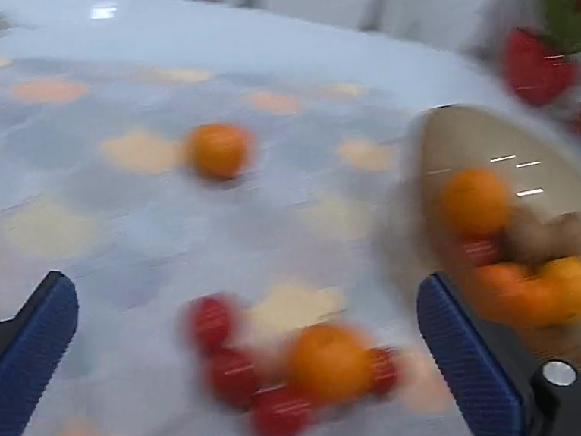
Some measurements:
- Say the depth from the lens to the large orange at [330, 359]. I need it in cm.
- 20.0 cm
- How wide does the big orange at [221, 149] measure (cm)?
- 4.3 cm
